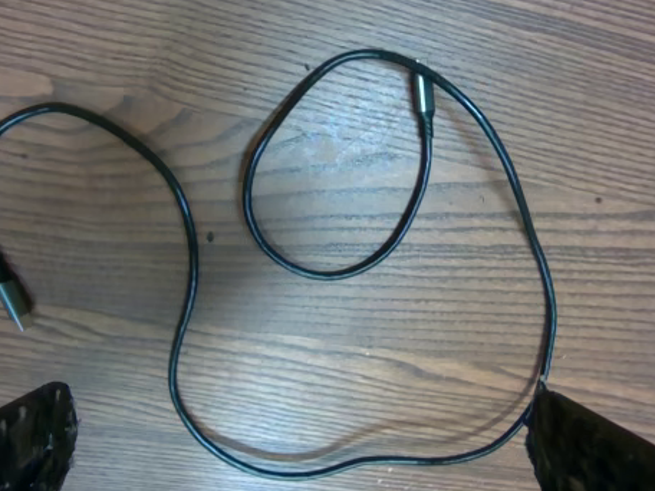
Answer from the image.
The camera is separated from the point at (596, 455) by 8 cm.
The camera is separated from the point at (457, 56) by 26 cm.
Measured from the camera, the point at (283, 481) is 30 cm away.
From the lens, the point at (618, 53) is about 28 cm away.
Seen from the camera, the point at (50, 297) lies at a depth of 25 cm.
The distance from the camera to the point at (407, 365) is 30 cm.
